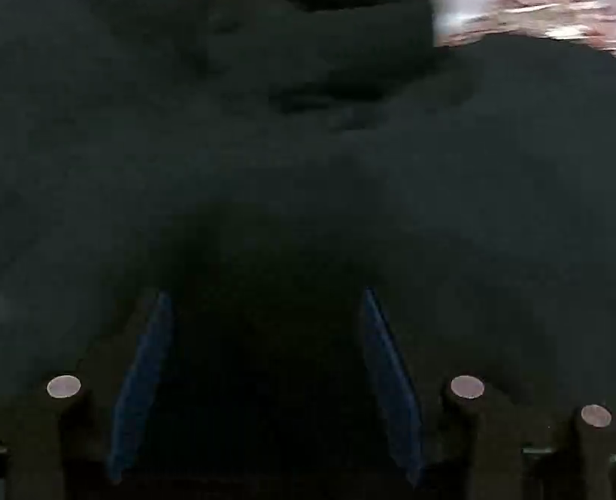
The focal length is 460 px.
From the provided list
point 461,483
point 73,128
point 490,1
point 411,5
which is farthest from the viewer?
point 490,1

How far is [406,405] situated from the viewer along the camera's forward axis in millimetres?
86

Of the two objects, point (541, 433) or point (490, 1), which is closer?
point (541, 433)

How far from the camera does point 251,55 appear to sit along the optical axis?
0.228 m

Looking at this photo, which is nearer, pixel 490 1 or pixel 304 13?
pixel 304 13

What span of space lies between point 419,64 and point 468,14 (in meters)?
0.134

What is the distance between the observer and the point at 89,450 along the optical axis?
0.068 m

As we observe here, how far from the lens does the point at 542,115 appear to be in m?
0.202

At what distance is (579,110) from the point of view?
0.201 meters

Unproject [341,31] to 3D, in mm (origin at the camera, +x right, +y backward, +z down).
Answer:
(20, -223, -113)

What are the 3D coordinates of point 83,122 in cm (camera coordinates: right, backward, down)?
(-10.5, -19.3, -5.8)

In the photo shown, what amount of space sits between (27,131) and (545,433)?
223mm

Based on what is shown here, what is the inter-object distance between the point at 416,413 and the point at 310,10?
22.5 centimetres

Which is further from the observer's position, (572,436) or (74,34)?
(74,34)

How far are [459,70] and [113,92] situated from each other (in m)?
0.182

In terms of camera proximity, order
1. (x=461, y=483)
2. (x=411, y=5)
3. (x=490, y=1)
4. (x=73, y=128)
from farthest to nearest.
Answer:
(x=490, y=1), (x=411, y=5), (x=73, y=128), (x=461, y=483)

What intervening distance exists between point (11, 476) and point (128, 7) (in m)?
0.262

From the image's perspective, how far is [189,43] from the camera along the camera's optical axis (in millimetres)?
232

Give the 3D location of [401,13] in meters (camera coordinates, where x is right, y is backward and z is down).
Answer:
(0.051, -0.216, -0.121)

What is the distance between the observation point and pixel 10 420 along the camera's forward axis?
0.071 m

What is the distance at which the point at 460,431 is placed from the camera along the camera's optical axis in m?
0.079

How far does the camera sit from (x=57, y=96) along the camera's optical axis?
197 mm

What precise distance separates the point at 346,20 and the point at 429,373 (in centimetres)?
19.4
